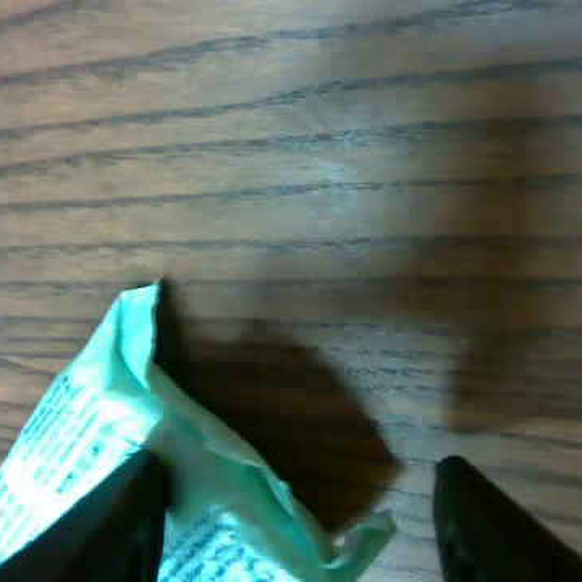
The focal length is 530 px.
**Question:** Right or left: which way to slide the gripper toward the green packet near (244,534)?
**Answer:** left

